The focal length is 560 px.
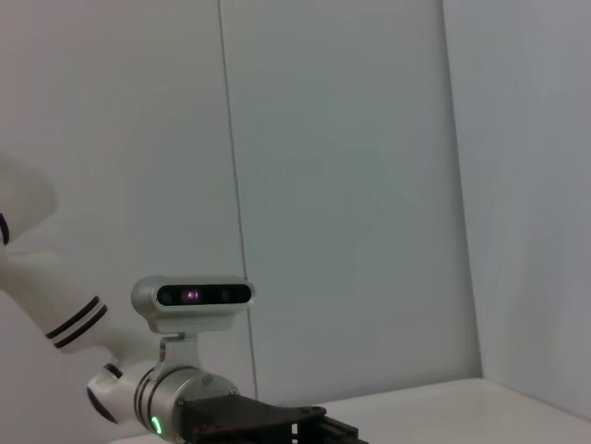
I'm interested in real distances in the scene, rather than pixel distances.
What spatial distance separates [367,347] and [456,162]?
0.314 meters

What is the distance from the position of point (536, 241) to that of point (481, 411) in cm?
23.9

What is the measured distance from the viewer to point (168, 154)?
0.741 m

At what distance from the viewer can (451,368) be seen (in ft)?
2.883

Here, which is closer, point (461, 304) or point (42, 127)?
point (42, 127)

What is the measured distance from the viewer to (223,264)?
0.767 m

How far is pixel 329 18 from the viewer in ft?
2.612

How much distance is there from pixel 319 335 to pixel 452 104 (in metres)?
0.406

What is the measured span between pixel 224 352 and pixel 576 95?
0.553 m

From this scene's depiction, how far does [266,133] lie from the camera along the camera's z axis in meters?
0.777

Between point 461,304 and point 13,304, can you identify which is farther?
point 461,304

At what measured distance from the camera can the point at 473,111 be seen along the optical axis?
0.856m

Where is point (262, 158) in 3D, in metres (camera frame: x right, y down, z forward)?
(-0.055, -0.090, 0.777)

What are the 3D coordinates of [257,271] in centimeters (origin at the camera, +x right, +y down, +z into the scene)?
(-6.3, 6.7, 78.1)

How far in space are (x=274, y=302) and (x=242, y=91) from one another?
29.7 cm

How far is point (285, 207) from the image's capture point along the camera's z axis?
0.789m

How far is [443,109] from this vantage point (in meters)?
0.857

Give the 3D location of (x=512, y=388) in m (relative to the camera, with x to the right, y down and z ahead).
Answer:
(0.315, 0.245, 0.842)

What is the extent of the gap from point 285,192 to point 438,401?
0.366 m

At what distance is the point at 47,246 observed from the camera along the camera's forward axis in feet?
2.320
